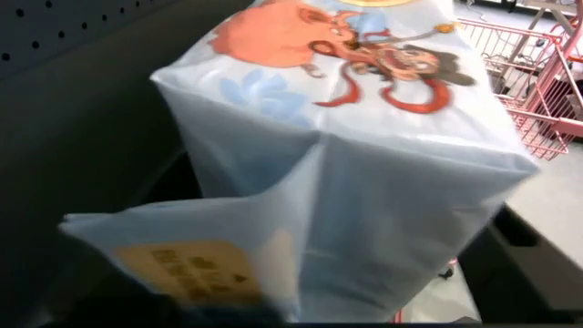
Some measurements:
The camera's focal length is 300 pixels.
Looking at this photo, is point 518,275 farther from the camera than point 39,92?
No.
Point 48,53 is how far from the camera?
247 mm.
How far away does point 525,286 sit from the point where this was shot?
72 mm.
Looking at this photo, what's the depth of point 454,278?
1109 mm.
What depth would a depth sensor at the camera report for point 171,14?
358 mm.
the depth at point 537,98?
896 mm.
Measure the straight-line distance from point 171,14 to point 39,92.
187 mm.
